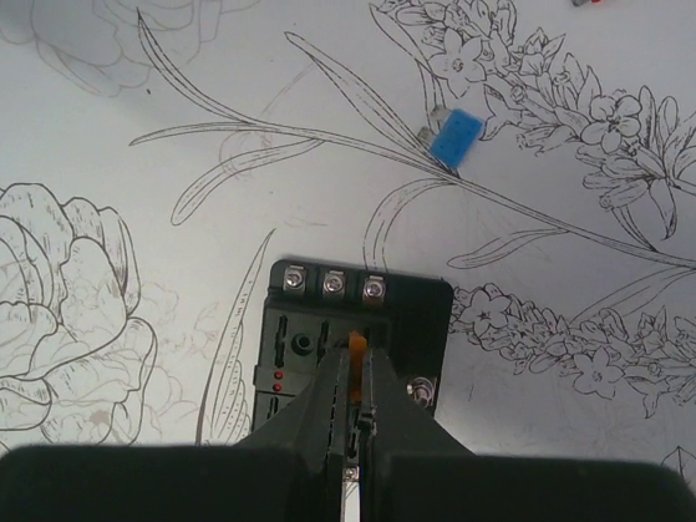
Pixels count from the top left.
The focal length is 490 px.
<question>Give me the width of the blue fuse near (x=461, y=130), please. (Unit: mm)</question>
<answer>12 mm</answer>
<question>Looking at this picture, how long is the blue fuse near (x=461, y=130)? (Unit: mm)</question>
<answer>20 mm</answer>
